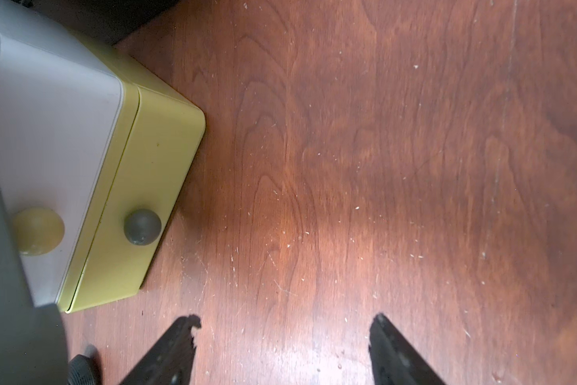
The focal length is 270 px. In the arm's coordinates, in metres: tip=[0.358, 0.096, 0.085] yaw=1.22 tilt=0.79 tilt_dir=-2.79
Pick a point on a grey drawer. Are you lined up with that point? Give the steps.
Grey drawer: pixel (51, 131)
Spot straight below the gripper: (354, 285)
Gap right in the image ≈ -0.148 m
Gap up in the image ≈ 0.083 m
Image right, in the arm's axes = (cos(yaw), sin(yaw)) = (cos(1.22), sin(1.22)) = (0.344, 0.939)
Image up, in the arm's axes = (-sin(yaw), cos(yaw)) = (-0.939, 0.344)
Move = gap right × image right + gap up × image up = -0.148 × (0.344, 0.939) + 0.083 × (-0.939, 0.344) = (-0.129, -0.110) m
Goal = tip + move = (0.358, 0.096) + (-0.129, -0.110) = (0.229, -0.014) m
Distance to move = √((-0.129)² + (-0.110)²) = 0.170 m
Lined up (within 0.02 m)? 0.170 ≥ 0.02, so no
